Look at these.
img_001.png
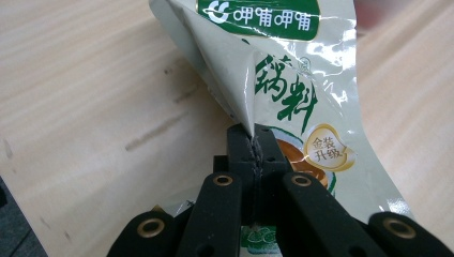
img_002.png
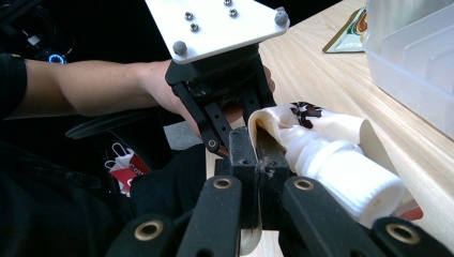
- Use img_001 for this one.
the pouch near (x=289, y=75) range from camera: 12 cm
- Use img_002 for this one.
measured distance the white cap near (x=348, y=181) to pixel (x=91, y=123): 45 cm
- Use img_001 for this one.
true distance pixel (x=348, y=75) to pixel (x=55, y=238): 20 cm
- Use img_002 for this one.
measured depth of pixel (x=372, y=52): 22 cm
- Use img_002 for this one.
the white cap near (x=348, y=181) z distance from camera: 8 cm
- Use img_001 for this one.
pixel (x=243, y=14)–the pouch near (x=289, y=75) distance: 4 cm
